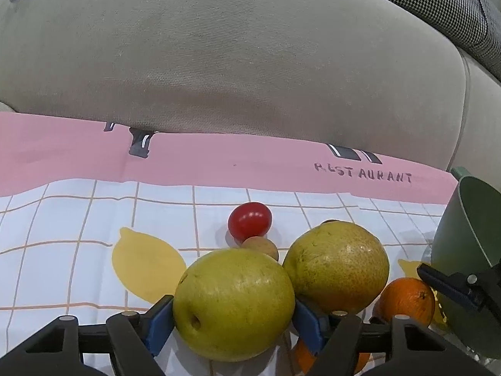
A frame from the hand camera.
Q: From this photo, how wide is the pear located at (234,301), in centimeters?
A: 5.4cm
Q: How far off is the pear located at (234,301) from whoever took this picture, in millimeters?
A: 112mm
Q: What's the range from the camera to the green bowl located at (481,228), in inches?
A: 9.8in
